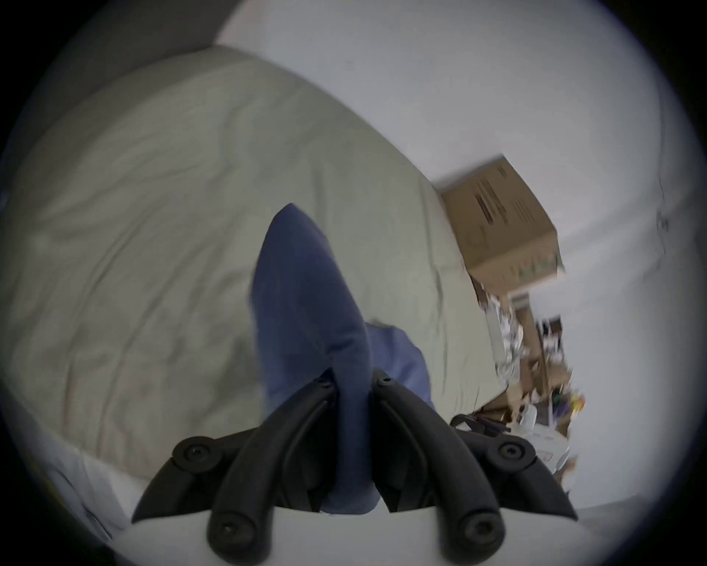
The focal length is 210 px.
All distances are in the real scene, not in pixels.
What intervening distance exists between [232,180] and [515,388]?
177.5 centimetres

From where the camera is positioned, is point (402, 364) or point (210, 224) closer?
point (210, 224)

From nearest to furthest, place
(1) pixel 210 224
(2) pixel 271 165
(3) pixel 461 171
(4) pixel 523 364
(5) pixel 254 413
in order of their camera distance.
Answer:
1. (5) pixel 254 413
2. (1) pixel 210 224
3. (2) pixel 271 165
4. (3) pixel 461 171
5. (4) pixel 523 364

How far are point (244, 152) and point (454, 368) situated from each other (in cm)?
69.5

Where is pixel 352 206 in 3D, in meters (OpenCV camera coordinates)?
(-0.002, -0.171, 0.443)

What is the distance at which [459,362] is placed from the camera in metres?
0.539

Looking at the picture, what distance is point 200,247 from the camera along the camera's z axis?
8.11 inches

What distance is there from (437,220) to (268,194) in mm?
769

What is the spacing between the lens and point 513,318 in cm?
114.1

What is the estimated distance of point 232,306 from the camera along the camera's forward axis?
214 millimetres

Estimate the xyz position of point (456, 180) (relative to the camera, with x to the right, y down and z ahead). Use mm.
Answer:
(638, -645, 1104)

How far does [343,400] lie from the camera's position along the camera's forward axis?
84 mm

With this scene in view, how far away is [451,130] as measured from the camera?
2.672 ft

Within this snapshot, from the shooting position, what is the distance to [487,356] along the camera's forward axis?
29.53 inches

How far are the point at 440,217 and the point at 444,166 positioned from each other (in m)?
0.392

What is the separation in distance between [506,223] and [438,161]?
51.4 centimetres

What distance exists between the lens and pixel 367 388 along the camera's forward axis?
0.087 meters

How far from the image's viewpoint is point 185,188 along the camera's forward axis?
20.6cm

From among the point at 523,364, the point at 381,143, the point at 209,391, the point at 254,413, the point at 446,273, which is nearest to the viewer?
the point at 209,391

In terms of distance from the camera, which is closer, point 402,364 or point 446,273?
point 402,364

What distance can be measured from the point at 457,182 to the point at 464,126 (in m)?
0.380

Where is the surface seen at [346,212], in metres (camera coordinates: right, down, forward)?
(-0.015, -0.148, 0.419)

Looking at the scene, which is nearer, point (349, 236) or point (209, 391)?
point (209, 391)
